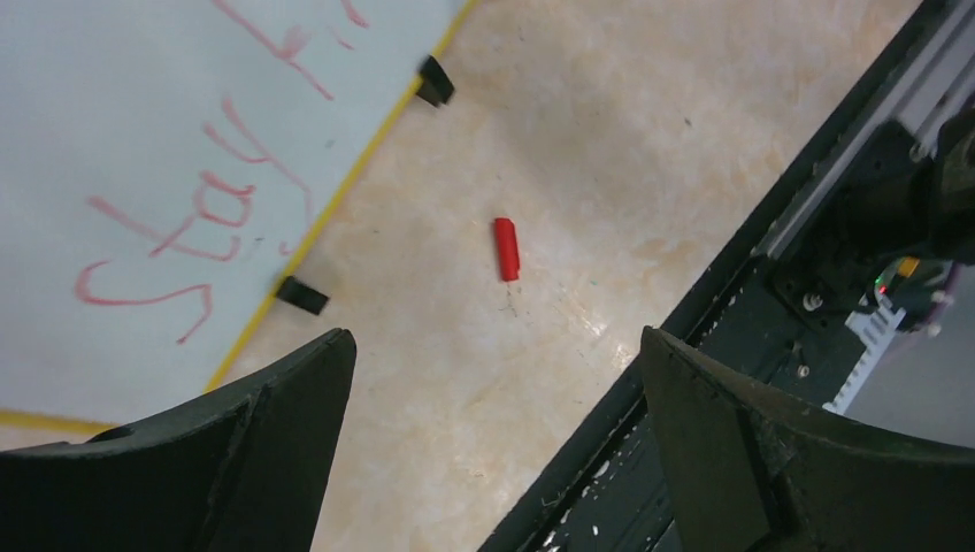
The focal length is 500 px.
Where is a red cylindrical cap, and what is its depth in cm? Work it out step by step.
Position in the image: (506, 242)
Edge pixels: (502, 217), (512, 279)
Span in the image = √((512 − 502)² + (279 − 217)²) = 63 px
Real span ≈ 4.3 cm
Distance from the camera = focal length × real span / span in the image = 500 × 4.3 / 63 = 34.1 cm
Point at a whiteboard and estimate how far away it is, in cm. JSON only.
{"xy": [194, 112], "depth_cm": 20.8}
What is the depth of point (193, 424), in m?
0.077
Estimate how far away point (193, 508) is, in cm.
7.2
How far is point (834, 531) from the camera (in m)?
0.064
